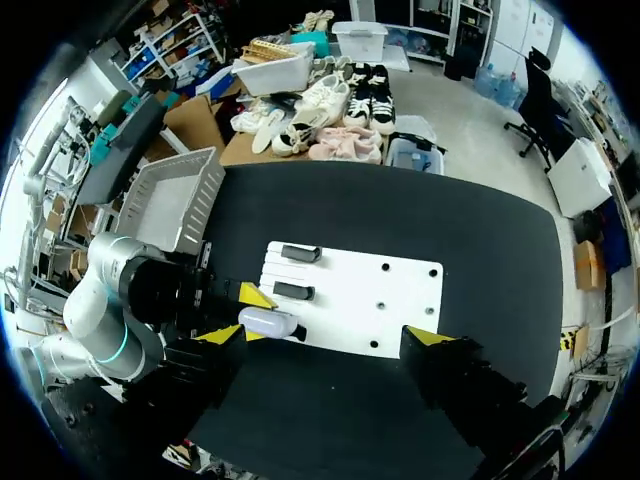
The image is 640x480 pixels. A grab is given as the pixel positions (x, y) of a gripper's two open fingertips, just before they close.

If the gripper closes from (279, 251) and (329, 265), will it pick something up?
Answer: Yes

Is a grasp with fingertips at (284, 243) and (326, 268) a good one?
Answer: Yes

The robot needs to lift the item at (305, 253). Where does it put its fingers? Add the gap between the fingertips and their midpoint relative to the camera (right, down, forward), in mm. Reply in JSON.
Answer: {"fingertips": [[302, 268], [306, 244]], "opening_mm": 41, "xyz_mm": [-33, 8, 339]}

